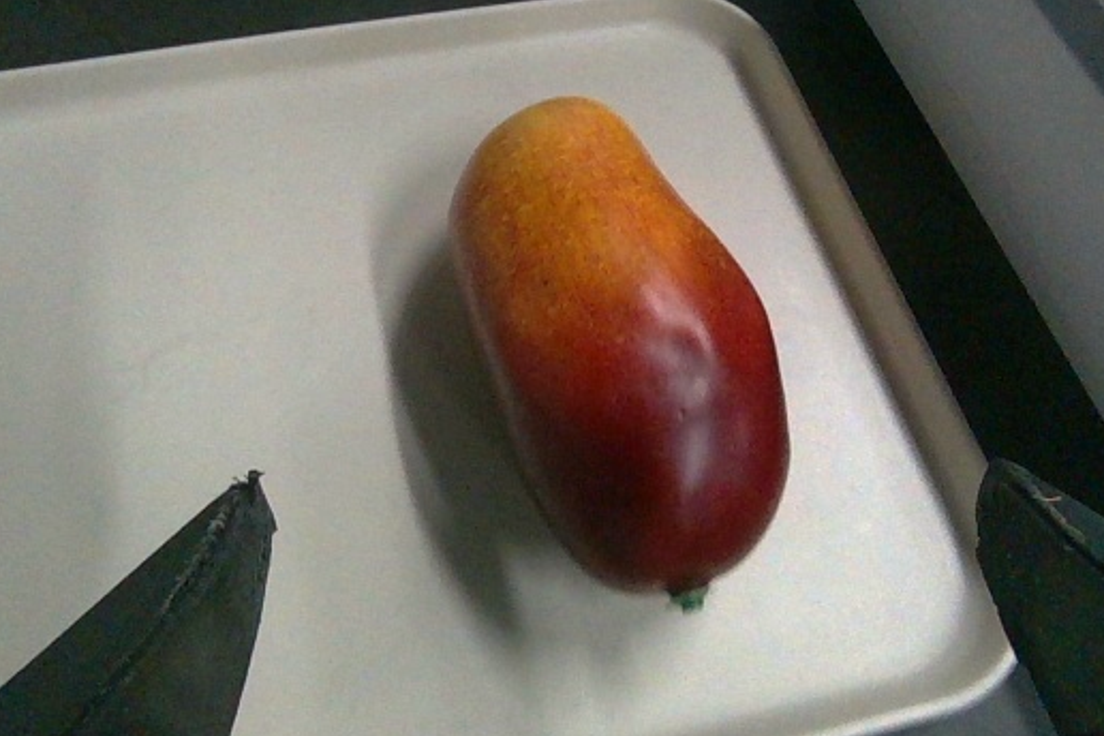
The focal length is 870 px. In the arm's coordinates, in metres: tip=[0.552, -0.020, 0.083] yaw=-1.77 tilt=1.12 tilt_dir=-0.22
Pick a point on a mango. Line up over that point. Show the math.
Mango: at (617, 339)
Spot straight below the gripper: (577, 685)
Offset right in the picture ≈ 0.006 m
Offset up in the picture ≈ 0.049 m
Picture right, in the arm's axes = (cos(yaw), sin(yaw)) = (cos(-1.77), sin(-1.77)) = (-0.198, -0.980)
Picture up, in the arm's axes = (-sin(yaw), cos(yaw)) = (0.980, -0.198)
Move = offset right × picture right + offset up × picture up = 0.006 × (-0.198, -0.980) + 0.049 × (0.980, -0.198) = (0.047, -0.016) m
Goal = tip + move = (0.552, -0.020) + (0.047, -0.016) = (0.599, -0.036) m
Length of the move = √(0.047² + (-0.016)²) = 0.050 m
Lined up already (within 0.02 m)? 0.050 ≥ 0.02, so no
